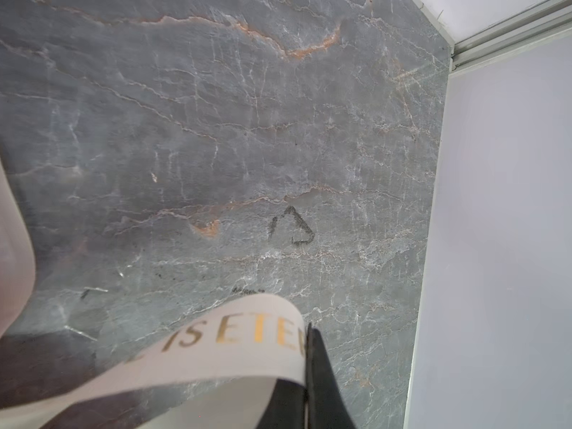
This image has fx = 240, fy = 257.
(1) depth check: point x=29, y=135 vs point x=497, y=81, which is farther
Solution: point x=497, y=81
(2) depth check: point x=513, y=371 vs point x=23, y=78, which is farther
Solution: point x=513, y=371
(3) depth check: point x=487, y=259 vs point x=46, y=317, which is farther
Solution: point x=487, y=259
(4) Checking: how far is point x=558, y=402 from my camera right now?
Solution: 26.8 cm
(5) How far does point x=513, y=371 sit from point x=497, y=81?
Solution: 39.7 cm
